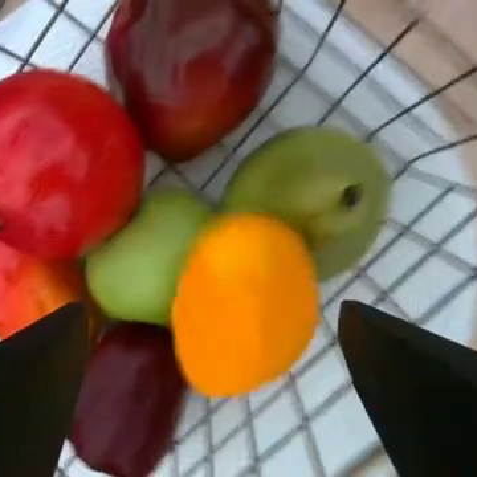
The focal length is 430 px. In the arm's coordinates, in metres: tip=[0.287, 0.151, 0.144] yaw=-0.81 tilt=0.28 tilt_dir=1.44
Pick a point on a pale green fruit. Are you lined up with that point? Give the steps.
Pale green fruit: at (312, 179)
Going straight down, the gripper lands at: (228, 283)
Error right in the image ≈ 0.029 m
Error up in the image ≈ 0.036 m
Image right, in the arm's axes = (cos(yaw), sin(yaw)) = (cos(-0.81), sin(-0.81)) = (0.689, -0.724)
Image up, in the arm's axes = (-sin(yaw), cos(yaw)) = (0.724, 0.689)
Move = error right * image right + error up * image up = 0.029 * (0.689, -0.724) + 0.036 * (0.724, 0.689) = (0.046, 0.004) m
New position = tip + move = (0.287, 0.151) + (0.046, 0.004) = (0.333, 0.155) m
Length of the move = sqrt(0.046^2 + 0.004^2) = 0.046 m
Lined up (within 0.02 m)? 0.046 >= 0.02, so no
